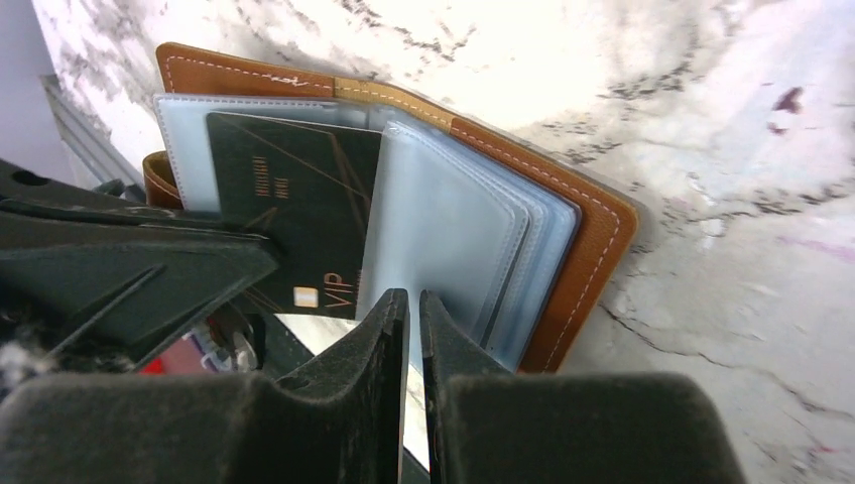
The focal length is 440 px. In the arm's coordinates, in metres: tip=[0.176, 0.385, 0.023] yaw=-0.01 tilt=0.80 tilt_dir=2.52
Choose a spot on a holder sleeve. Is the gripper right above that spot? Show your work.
Holder sleeve: pixel (445, 222)
Where the gripper would land: (441, 282)
Error right in the picture: about 0.010 m
Error up in the picture: about 0.029 m
Picture right, in the arm's axes = (cos(yaw), sin(yaw)) = (cos(-0.01), sin(-0.01)) = (1.000, -0.010)
Picture up, in the arm's axes = (-sin(yaw), cos(yaw)) = (0.010, 1.000)
Move = error right * picture right + error up * picture up = 0.010 * (1.000, -0.010) + 0.029 * (0.010, 1.000) = (0.010, 0.029) m
Goal = tip + move = (0.176, 0.385) + (0.010, 0.029) = (0.186, 0.414) m
Distance to move = sqrt(0.010^2 + 0.029^2) = 0.031 m
Lined up (within 0.02 m)? 0.031 >= 0.02, so no
